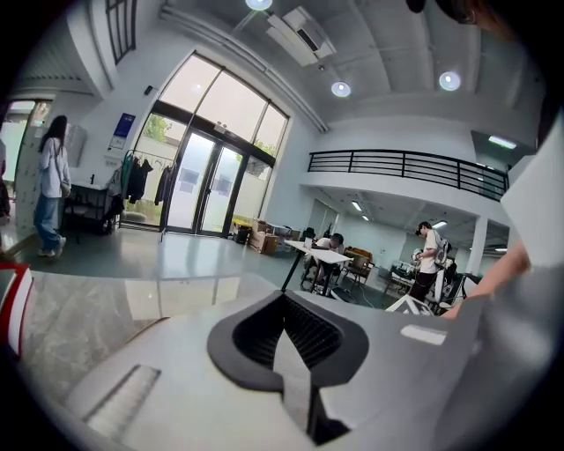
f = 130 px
Taking depth into account, what's the distance between the surface at (350,240) and the surface at (330,160)?
(1) 4.72 metres
(2) 2.48 metres
Answer:
1
How far off is the surface at (241,215) from whoever took this picture?
(1) 30.87 metres
(2) 15.11 metres
(3) 3.62 metres
(4) 7.39 metres
Answer:
3
how far is it the surface at (218,250) to the surface at (241,215)
(1) 1.37 metres
(2) 0.76 metres
Answer:
1
What's the camera depth reading for the surface at (218,250)?
(1) 2.51 metres
(2) 3.91 metres
(3) 1.62 metres
Answer:
1
Please compare the surface at (330,160) and the surface at (229,126) and say which is nearer to the camera.
(1) the surface at (229,126)
(2) the surface at (330,160)
Answer:
1
Say how far the surface at (229,126) is from the surface at (388,137).
(1) 4.30 metres
(2) 2.27 metres
Answer:
1
